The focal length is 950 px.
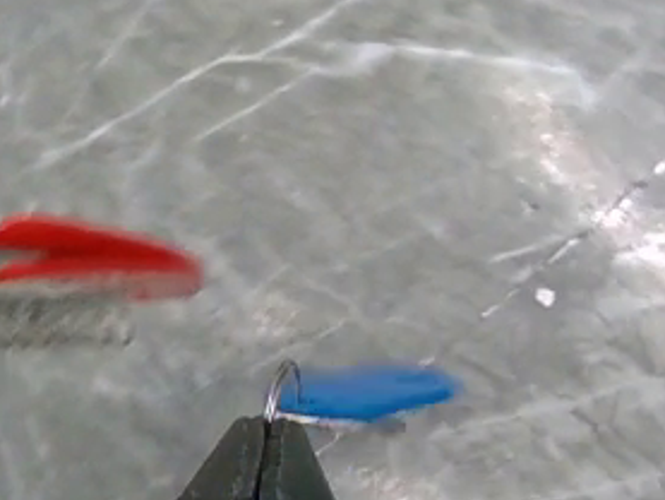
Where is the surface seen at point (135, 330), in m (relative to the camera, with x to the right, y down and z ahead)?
(-0.082, 0.033, 0.387)

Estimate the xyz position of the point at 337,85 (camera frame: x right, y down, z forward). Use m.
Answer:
(0.002, -0.064, 0.376)

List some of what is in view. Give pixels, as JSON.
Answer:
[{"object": "red keyring", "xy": [92, 256]}]

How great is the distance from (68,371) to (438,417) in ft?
0.550

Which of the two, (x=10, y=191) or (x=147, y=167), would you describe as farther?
(x=10, y=191)

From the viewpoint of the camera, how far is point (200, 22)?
0.417m

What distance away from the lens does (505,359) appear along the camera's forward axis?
0.315 meters

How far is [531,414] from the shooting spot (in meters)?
0.305

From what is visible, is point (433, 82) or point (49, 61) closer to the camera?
point (433, 82)

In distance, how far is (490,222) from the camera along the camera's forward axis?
0.331 m

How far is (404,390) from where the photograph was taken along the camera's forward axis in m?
0.319

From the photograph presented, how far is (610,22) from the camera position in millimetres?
332

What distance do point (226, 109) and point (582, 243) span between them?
161 mm

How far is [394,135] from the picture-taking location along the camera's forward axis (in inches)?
14.08

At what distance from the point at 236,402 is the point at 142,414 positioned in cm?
4.4

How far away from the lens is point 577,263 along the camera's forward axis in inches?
12.33

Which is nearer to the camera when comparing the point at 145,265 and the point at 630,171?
the point at 145,265

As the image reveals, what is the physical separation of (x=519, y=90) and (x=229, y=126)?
12.1 cm
